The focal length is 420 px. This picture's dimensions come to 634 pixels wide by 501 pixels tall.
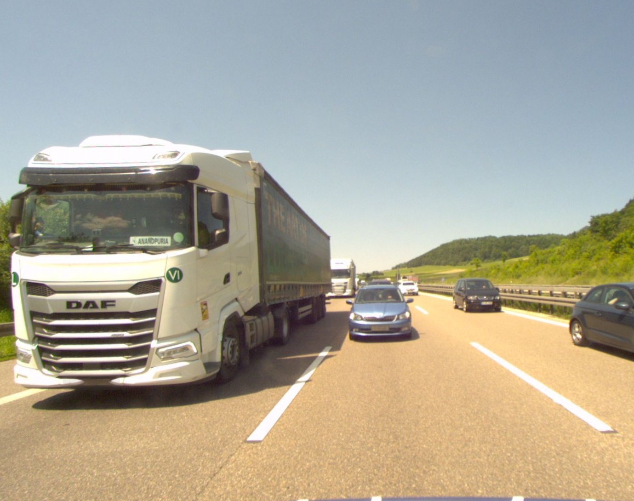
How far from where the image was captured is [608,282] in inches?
1878

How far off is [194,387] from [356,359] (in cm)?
414

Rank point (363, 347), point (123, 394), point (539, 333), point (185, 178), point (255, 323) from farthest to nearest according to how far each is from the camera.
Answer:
point (539, 333)
point (363, 347)
point (255, 323)
point (185, 178)
point (123, 394)

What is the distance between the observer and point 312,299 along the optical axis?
49.1ft

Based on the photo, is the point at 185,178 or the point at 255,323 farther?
the point at 255,323

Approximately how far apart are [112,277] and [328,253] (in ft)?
52.1

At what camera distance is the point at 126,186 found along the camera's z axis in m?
6.23

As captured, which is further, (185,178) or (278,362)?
(278,362)

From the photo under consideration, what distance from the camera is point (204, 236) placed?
22.2 feet

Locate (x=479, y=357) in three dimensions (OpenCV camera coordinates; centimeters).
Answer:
(347, 227, 832)

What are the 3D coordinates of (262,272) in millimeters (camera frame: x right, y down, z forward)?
(-1044, 481, 8707)

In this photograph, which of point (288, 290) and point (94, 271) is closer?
point (94, 271)

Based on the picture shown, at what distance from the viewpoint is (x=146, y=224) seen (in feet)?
26.7

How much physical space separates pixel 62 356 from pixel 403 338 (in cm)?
731

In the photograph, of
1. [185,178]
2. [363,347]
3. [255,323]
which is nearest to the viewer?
[185,178]

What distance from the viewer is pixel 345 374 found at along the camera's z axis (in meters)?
7.41

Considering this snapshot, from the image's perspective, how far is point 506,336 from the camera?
11.3m

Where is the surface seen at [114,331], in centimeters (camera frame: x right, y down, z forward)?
(-245, 103, 553)

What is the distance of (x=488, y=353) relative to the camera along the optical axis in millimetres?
8713

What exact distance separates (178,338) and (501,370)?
542cm

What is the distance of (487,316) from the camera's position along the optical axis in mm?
17507

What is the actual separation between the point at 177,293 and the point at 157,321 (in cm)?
41

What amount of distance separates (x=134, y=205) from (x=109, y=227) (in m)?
0.59
